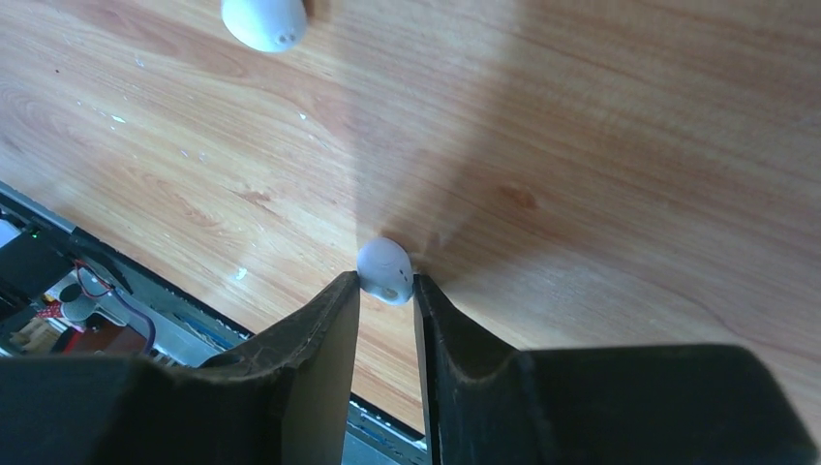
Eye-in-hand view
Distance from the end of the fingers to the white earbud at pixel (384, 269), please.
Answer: 0.3 in
